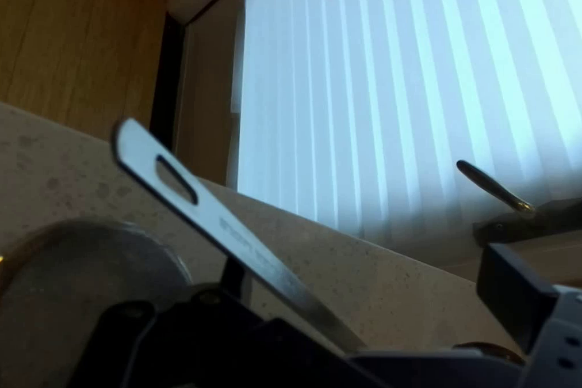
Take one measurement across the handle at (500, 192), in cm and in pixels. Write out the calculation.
Real size ≈ 11.6 cm
Edges: (457, 161), (535, 217)
Size in the image = sqrt((535 - 457)^2 + (217 - 161)^2) = 96 px
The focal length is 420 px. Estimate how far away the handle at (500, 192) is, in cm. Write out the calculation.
Distance from the camera = focal length * real size / size in the image = 420 * 11.6 / 96 = 50.8 cm
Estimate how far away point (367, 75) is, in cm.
77.8
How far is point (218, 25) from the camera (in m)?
1.288
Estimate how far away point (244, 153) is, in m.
0.973
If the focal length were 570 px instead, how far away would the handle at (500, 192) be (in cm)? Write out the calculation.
Distance from the camera = focal length * real size / size in the image = 570 * 11.6 / 96 = 68.9 cm
